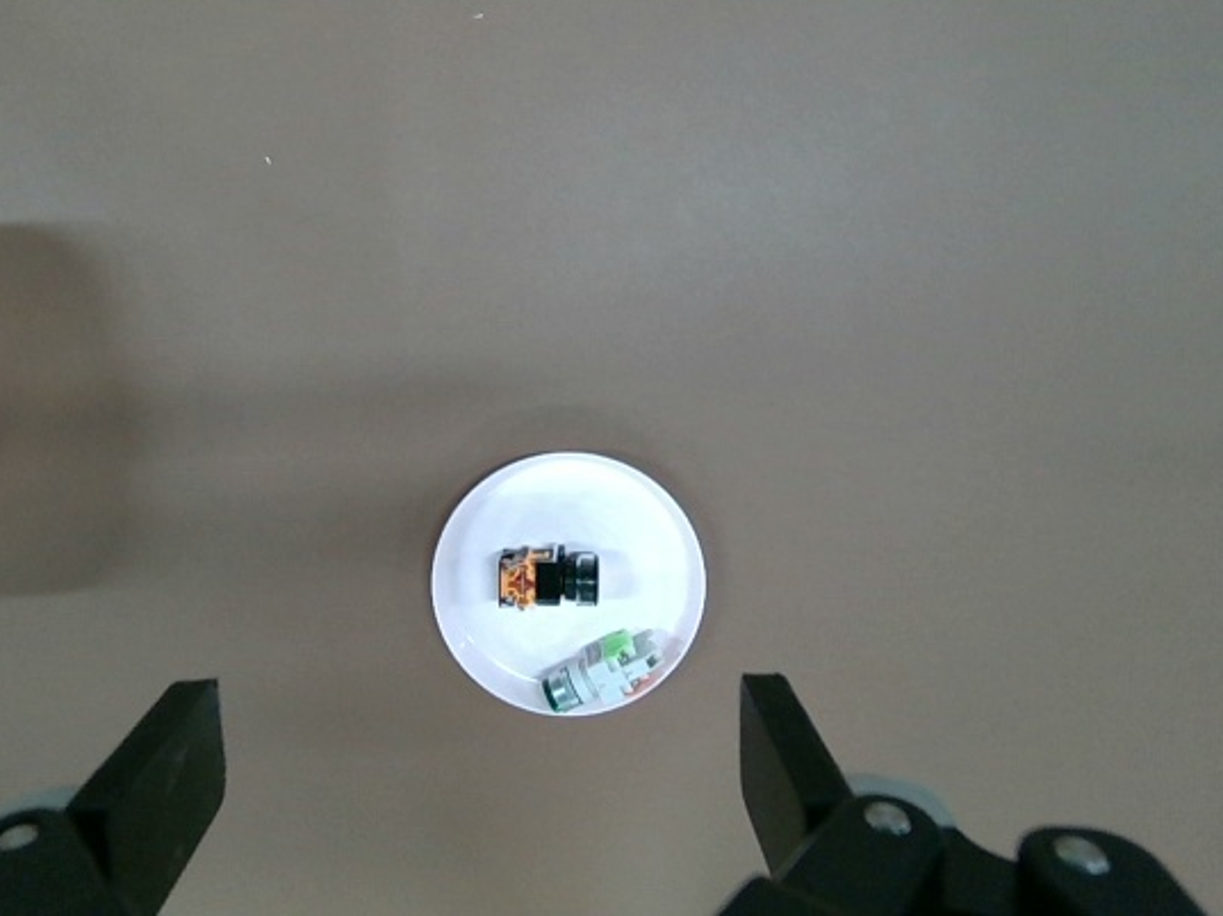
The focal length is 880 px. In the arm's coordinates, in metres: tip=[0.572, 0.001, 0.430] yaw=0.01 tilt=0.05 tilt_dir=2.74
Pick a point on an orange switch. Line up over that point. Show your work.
Orange switch: at (545, 575)
Spot straight below the gripper: (544, 398)
Error right in the picture ≈ 0.001 m
Error up in the picture ≈ -0.113 m
Picture right, in the arm's axes = (cos(yaw), sin(yaw)) = (cos(0.01), sin(0.01)) = (1.000, 0.010)
Picture up, in the arm's axes = (-sin(yaw), cos(yaw)) = (-0.010, 1.000)
Move = error right × picture right + error up × picture up = 0.001 × (1.000, 0.010) + (-0.113) × (-0.010, 1.000) = (0.002, -0.113) m
New position = tip + move = (0.572, 0.001) + (0.002, -0.113) = (0.574, -0.112) m
Distance to move = √(0.002² + (-0.113)²) = 0.113 m
Lined up already (within 0.02 m)? 0.113 ≥ 0.02, so no
